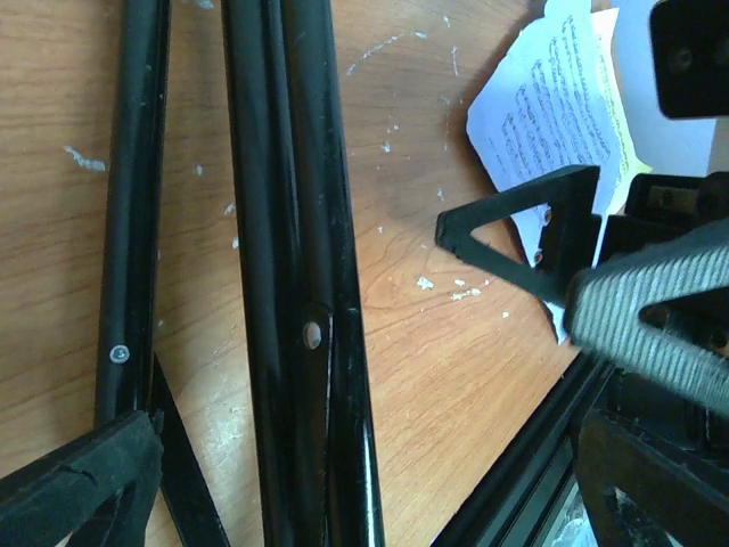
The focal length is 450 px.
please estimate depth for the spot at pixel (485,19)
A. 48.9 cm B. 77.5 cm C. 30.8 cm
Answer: C
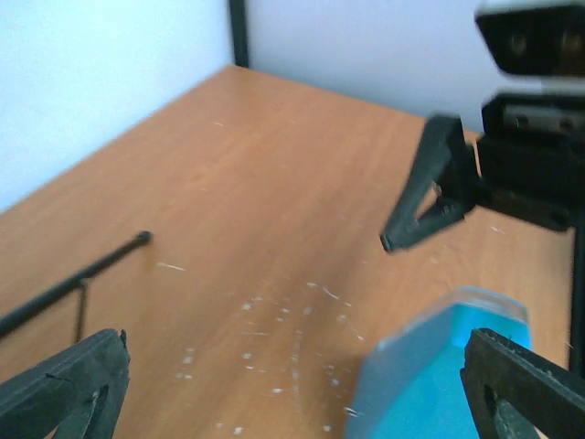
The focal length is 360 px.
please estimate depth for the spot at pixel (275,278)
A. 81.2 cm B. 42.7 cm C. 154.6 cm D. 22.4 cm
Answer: B
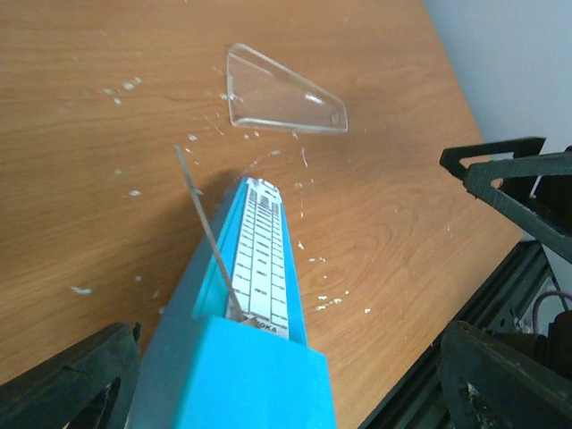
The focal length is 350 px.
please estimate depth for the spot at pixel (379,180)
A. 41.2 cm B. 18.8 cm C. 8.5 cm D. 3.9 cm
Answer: A
